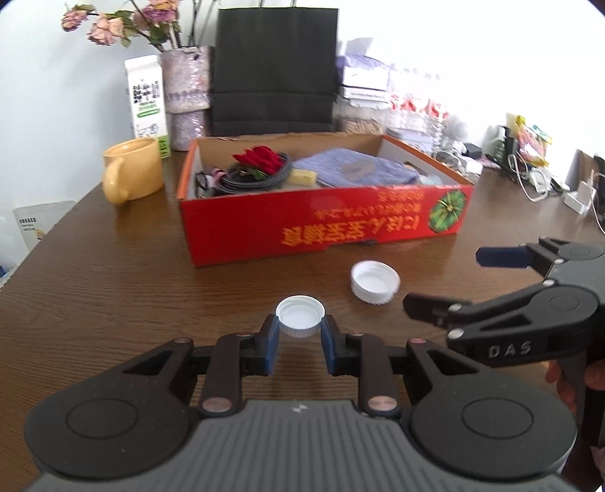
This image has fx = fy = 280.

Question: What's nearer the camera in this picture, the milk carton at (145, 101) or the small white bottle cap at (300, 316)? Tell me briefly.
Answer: Should be the small white bottle cap.

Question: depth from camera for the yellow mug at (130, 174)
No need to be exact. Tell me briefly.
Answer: About 348 millimetres from the camera.

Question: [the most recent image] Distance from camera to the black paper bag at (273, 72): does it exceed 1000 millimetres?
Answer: no

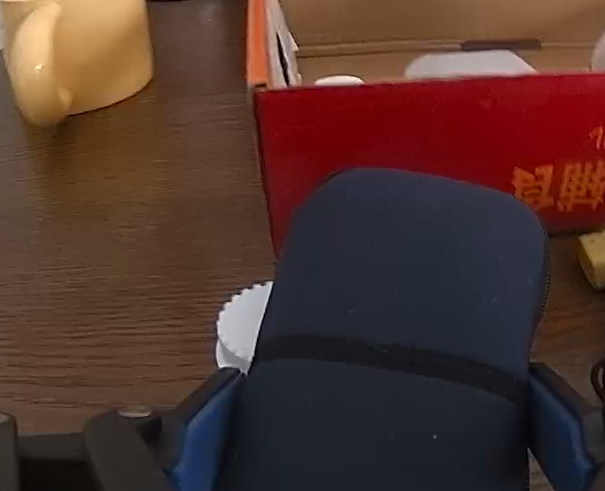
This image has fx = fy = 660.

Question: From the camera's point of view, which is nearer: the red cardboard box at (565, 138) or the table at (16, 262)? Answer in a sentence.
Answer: The closer one is the red cardboard box.

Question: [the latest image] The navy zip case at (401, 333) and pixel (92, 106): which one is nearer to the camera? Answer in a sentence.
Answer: It looks like the navy zip case at (401, 333) is nearer.

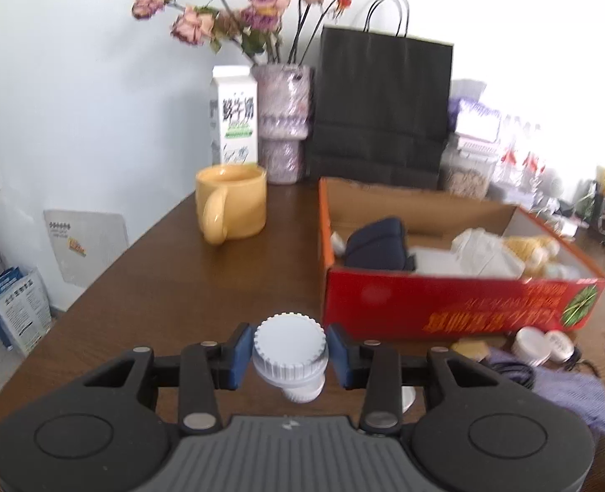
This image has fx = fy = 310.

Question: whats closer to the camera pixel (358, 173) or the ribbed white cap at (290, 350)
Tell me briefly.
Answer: Closer: the ribbed white cap at (290, 350)

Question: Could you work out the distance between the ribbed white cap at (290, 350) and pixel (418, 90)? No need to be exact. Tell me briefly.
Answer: About 552 millimetres.

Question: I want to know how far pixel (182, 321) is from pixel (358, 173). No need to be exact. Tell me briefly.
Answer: 447 millimetres

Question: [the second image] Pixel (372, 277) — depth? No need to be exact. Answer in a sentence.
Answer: Its depth is about 137 millimetres.

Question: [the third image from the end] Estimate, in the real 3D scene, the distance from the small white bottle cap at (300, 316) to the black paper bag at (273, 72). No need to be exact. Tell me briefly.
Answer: Roughly 534 millimetres in a straight line.

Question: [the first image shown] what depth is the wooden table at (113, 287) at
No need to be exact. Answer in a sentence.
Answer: I'd estimate 226 millimetres.

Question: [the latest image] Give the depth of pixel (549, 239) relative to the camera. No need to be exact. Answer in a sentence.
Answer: I'd say 297 millimetres.

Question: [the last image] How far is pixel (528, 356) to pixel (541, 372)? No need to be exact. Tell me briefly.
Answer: Close to 23 millimetres.

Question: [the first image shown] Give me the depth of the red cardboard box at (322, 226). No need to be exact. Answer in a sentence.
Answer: I'd say 266 millimetres.

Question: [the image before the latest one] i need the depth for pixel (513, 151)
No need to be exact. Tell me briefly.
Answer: Estimated at 222 millimetres.

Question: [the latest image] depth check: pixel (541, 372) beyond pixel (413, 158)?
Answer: no

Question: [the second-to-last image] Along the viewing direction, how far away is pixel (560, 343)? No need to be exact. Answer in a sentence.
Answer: I'd say 206 millimetres.

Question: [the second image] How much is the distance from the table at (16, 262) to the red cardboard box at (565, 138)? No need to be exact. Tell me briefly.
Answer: Roughly 226 millimetres.

